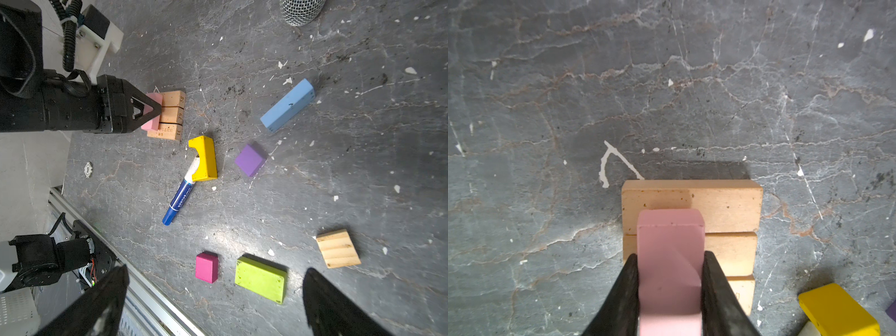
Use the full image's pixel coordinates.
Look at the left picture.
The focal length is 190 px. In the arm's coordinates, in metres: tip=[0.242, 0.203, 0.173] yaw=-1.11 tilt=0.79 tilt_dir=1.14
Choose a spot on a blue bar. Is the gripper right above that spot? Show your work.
Blue bar: pixel (288, 104)
Going straight down, the gripper lands at: (283, 225)
Error right in the picture: about 0.018 m
Error up in the picture: about 0.128 m
Picture right, in the arm's axes = (cos(yaw), sin(yaw)) = (cos(-1.11), sin(-1.11)) = (0.445, -0.896)
Picture up, in the arm's axes = (-sin(yaw), cos(yaw)) = (0.896, 0.445)
Move = error right * picture right + error up * picture up = 0.018 * (0.445, -0.896) + 0.128 * (0.896, 0.445) = (0.123, 0.041) m
New position = tip + move = (0.242, 0.203) + (0.123, 0.041) = (0.365, 0.244) m
Length of the move = sqrt(0.123^2 + 0.041^2) = 0.130 m
Lined up (within 0.02 m)? 0.130 >= 0.02, so no
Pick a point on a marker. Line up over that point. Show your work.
Marker: pixel (180, 197)
Going straight down, the gripper lands at: (283, 225)
Error right in the picture: about -0.153 m
Error up in the picture: about 0.031 m
Picture right, in the arm's axes = (cos(yaw), sin(yaw)) = (cos(-1.11), sin(-1.11)) = (0.445, -0.896)
Picture up, in the arm's axes = (-sin(yaw), cos(yaw)) = (0.896, 0.445)
Move = error right * picture right + error up * picture up = -0.153 * (0.445, -0.896) + 0.031 * (0.896, 0.445) = (-0.040, 0.151) m
New position = tip + move = (0.242, 0.203) + (-0.040, 0.151) = (0.202, 0.354) m
Length of the move = sqrt((-0.040)^2 + 0.151^2) = 0.156 m
Lined up before moving (within 0.02 m)? 0.156 >= 0.02, so no
